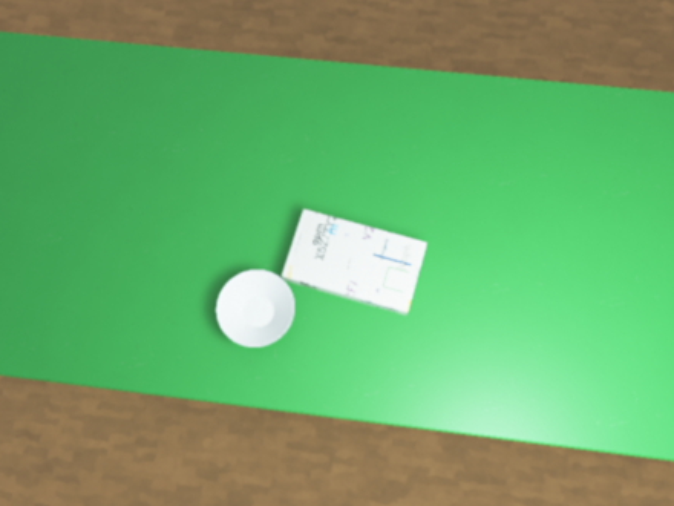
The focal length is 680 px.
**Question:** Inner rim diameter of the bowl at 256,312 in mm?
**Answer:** 107 mm

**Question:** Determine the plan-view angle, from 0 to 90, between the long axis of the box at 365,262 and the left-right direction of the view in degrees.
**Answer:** 17°

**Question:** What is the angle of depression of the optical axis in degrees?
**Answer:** 74°

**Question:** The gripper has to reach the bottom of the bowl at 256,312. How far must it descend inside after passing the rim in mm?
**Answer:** 26 mm

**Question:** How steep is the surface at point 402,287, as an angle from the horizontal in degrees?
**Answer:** 0°

